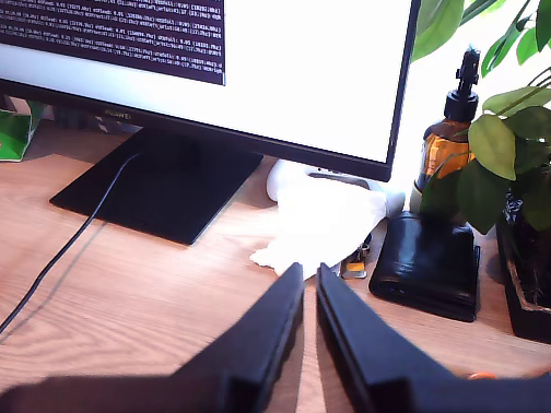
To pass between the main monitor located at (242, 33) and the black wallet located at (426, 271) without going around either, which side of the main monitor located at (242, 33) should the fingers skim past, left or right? Right
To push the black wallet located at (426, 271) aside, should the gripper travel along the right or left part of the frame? Right
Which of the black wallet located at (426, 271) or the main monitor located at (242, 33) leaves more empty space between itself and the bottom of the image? The main monitor
